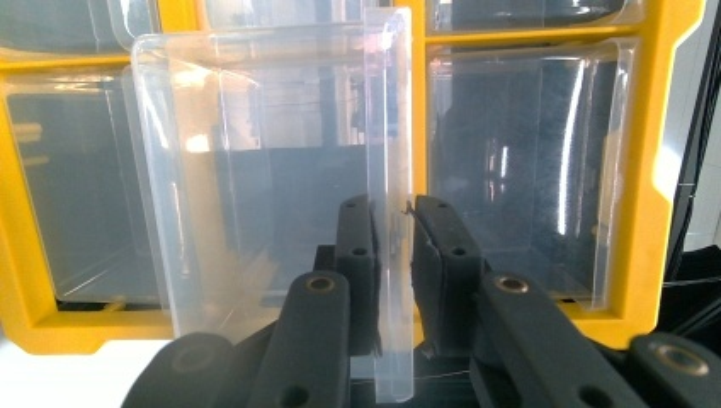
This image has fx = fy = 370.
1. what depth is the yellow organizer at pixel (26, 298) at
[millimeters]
Close to 177 millimeters.
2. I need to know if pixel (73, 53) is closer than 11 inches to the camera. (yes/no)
yes
